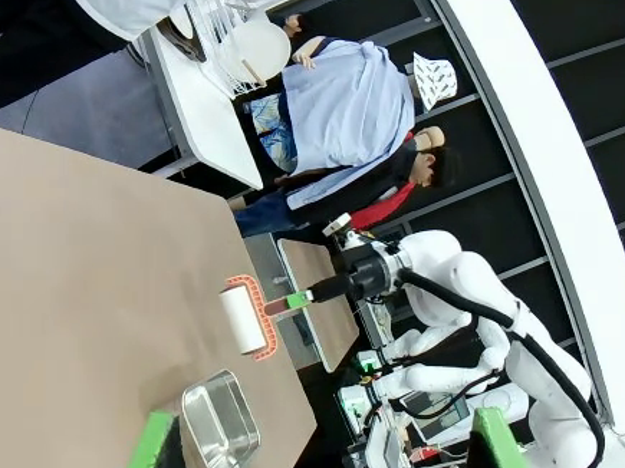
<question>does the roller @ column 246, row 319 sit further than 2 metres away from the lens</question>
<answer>no</answer>
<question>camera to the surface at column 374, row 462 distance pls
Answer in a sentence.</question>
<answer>Looking through the camera, the surface at column 374, row 462 is about 2.06 metres away.</answer>
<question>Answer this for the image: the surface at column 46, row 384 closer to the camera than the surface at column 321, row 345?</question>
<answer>yes</answer>
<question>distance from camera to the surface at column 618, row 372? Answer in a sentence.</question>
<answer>The surface at column 618, row 372 lies at roughly 3.74 metres from the camera.</answer>
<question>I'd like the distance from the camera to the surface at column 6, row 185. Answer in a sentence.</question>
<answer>The surface at column 6, row 185 has a depth from the camera of 0.49 metres.</answer>
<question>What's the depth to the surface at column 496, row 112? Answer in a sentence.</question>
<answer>The surface at column 496, row 112 is at a depth of 4.10 metres.</answer>
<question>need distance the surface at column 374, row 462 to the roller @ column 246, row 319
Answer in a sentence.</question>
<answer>The direct distance between the surface at column 374, row 462 and the roller @ column 246, row 319 works out to 1.58 metres.</answer>
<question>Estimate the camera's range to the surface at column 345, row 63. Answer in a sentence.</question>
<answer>Seen from the camera, the surface at column 345, row 63 lies at a depth of 1.94 metres.</answer>
